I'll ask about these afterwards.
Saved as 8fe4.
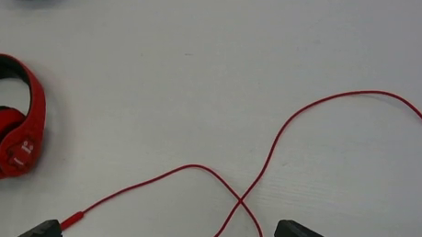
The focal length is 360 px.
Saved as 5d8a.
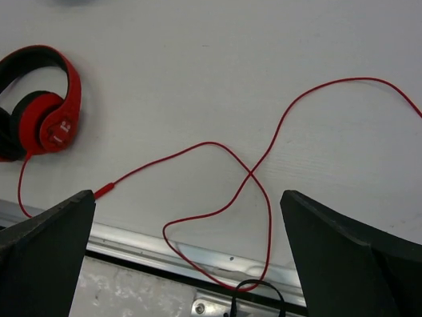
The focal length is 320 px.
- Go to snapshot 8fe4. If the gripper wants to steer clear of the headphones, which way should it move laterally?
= right
